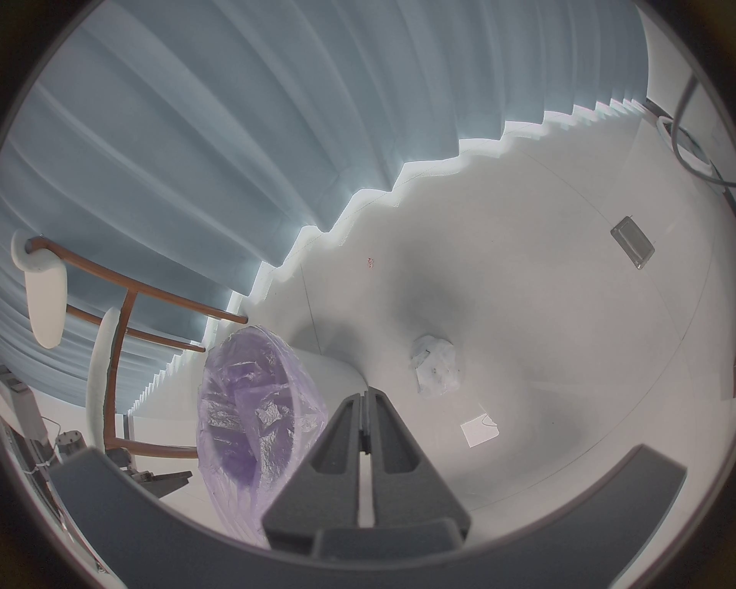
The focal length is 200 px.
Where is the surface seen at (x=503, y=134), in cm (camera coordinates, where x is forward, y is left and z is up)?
(50.9, -49.3, 58.3)

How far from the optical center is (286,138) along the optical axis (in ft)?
1.21

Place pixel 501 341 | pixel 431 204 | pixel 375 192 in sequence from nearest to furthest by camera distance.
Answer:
pixel 501 341, pixel 431 204, pixel 375 192

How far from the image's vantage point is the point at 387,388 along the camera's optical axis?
0.40m

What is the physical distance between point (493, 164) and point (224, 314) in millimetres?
1067

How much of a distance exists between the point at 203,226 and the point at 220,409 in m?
0.56

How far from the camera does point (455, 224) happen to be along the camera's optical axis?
471mm

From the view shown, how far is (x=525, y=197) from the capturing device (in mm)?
405

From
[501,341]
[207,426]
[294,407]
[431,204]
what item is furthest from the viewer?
[431,204]

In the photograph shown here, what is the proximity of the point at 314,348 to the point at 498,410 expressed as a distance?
17.78 inches

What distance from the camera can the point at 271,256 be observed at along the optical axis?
612mm

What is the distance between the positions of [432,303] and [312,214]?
409 millimetres

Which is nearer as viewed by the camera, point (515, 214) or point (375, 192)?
point (515, 214)

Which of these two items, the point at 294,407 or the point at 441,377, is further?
the point at 441,377

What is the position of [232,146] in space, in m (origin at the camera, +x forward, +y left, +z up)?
(0.351, 0.327, 0.358)

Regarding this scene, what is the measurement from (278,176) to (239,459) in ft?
1.88

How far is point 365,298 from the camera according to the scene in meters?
0.51

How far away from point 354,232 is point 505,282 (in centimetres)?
45.4

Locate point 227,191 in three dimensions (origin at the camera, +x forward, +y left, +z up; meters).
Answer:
(0.423, 0.374, 0.275)

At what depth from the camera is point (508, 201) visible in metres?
0.42

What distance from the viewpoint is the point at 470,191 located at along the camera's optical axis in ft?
1.60

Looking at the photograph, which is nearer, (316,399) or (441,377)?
(316,399)

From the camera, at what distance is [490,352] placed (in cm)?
33.5
